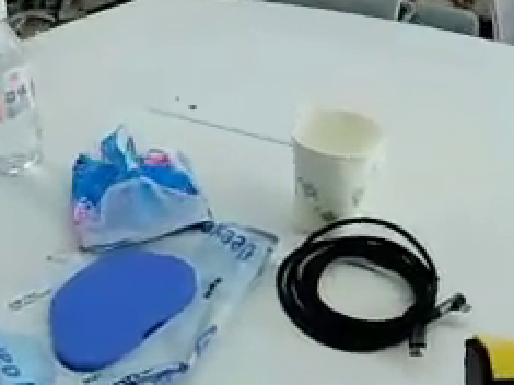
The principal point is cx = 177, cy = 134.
(1) pos of the small white paper cup relative to cam, x right, y down, z forward, in millimetres
Solution: (92, 16, 328)
